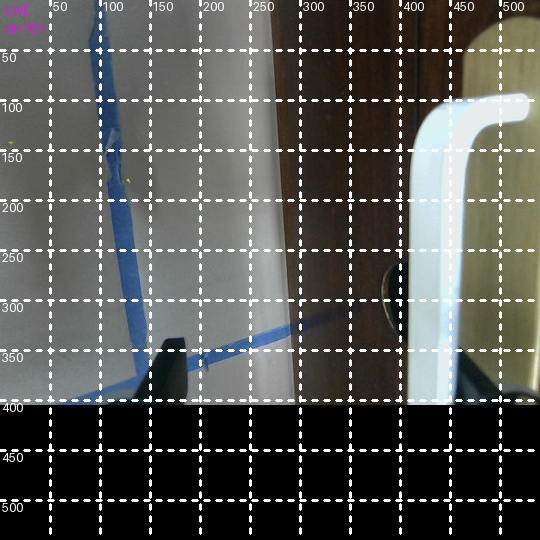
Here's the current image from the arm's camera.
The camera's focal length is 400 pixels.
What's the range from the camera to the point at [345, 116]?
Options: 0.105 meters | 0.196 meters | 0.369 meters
0.196 meters
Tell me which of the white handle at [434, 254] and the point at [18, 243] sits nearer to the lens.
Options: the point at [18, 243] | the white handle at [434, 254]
the white handle at [434, 254]
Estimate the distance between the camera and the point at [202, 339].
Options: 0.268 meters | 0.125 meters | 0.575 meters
0.268 meters
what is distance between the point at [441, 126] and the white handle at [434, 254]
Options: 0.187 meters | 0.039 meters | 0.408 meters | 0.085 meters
0.039 meters
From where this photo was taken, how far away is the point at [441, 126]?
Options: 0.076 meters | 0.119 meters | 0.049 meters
0.119 meters
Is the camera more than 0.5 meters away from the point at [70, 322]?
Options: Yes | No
No
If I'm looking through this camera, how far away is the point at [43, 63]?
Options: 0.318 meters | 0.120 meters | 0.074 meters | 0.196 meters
0.196 meters
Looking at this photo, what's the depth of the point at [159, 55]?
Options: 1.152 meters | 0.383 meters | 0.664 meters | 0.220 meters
0.220 meters
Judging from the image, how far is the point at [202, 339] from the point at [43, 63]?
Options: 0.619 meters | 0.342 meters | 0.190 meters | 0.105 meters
0.190 meters
